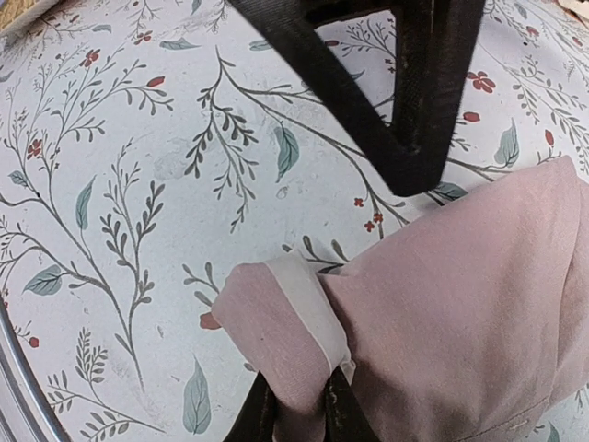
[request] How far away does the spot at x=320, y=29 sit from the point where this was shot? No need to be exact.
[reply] 16 cm
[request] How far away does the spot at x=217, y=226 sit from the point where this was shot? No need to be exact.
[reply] 12 cm
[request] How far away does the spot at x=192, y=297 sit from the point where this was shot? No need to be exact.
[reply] 12 cm
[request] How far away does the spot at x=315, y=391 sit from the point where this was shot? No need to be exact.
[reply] 7 cm
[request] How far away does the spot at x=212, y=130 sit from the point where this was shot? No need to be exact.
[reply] 14 cm
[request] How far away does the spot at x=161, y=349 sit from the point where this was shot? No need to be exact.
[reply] 11 cm
